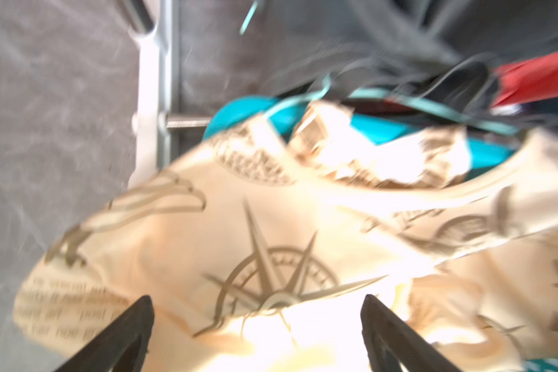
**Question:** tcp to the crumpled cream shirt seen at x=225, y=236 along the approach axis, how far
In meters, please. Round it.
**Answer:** 0.03

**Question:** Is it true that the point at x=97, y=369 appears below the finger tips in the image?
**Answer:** yes

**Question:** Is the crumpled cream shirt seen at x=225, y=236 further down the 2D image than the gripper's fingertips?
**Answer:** no

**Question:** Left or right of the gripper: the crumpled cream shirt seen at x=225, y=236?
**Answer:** left

